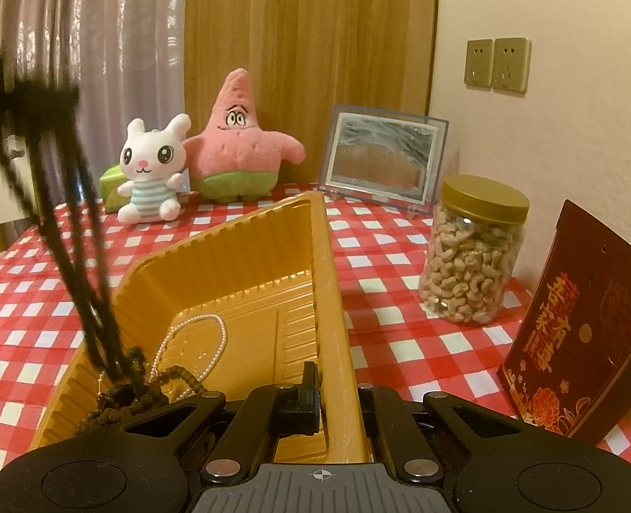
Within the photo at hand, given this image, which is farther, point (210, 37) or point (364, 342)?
point (210, 37)

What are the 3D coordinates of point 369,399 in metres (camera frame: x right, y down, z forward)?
(0.016, 0.041, 0.091)

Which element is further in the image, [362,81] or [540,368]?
[362,81]

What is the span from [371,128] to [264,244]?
0.40m

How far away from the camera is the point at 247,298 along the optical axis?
0.28 metres

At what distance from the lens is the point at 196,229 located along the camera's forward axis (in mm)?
510

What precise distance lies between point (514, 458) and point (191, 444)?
6.8 centimetres

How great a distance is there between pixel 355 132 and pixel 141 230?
411 mm

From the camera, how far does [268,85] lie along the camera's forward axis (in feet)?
1.96

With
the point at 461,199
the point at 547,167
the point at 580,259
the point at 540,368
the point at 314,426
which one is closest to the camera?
the point at 314,426

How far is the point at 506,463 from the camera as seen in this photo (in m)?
0.05

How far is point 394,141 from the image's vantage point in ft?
1.85

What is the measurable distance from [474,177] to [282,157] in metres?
0.37

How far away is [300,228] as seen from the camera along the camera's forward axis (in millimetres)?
278

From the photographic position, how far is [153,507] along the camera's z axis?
39mm

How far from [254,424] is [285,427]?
1.7 centimetres

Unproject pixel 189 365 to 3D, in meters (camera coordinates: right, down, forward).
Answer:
(-0.093, 0.079, 0.228)

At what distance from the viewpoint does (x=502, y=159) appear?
44.1cm

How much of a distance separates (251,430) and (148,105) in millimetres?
1617

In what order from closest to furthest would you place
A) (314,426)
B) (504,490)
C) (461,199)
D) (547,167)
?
(504,490)
(314,426)
(461,199)
(547,167)

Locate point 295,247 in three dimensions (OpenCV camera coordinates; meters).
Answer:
(-0.017, -0.008, 0.283)

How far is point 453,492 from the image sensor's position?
44mm

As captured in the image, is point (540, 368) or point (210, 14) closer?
point (540, 368)
